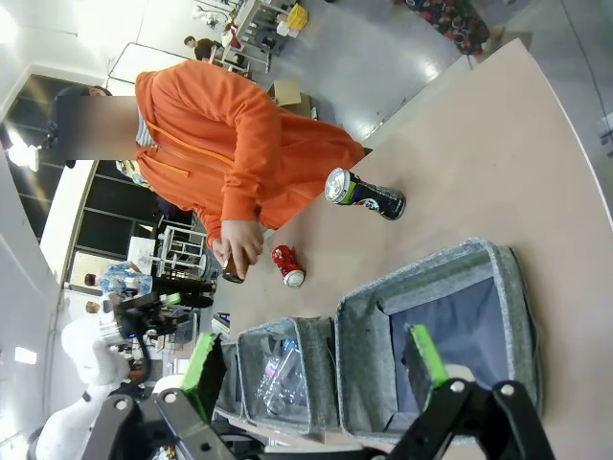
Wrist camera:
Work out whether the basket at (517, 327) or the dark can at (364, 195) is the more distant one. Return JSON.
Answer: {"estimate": "dark can"}
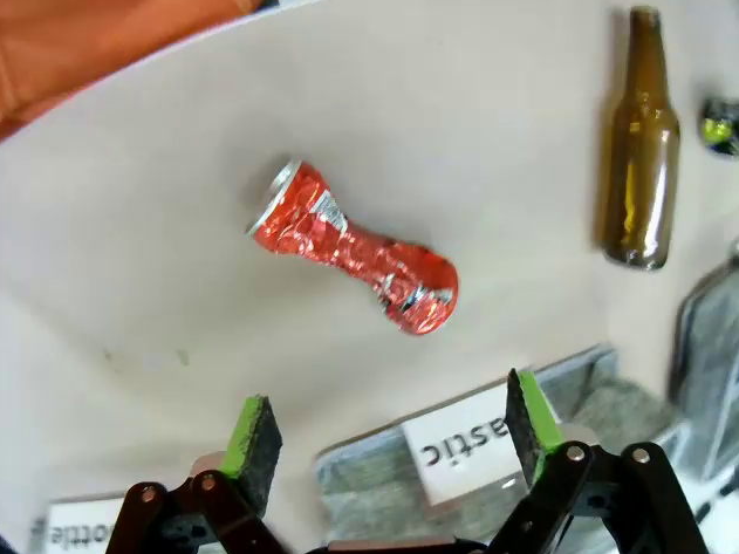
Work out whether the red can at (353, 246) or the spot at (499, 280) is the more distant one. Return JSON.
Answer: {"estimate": "spot at (499, 280)"}
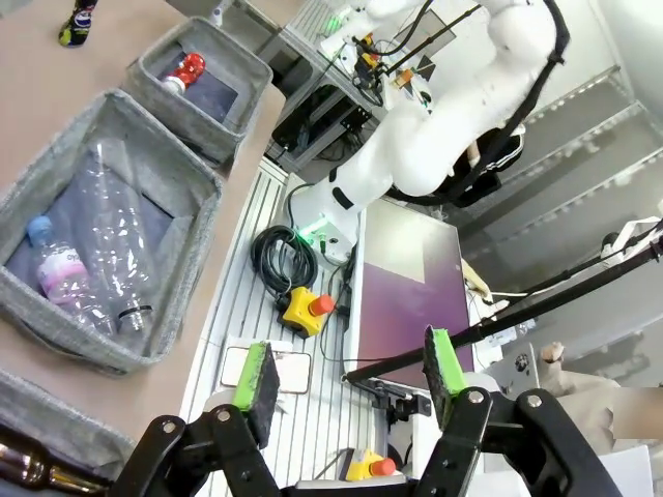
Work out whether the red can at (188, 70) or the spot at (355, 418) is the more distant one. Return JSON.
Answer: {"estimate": "spot at (355, 418)"}
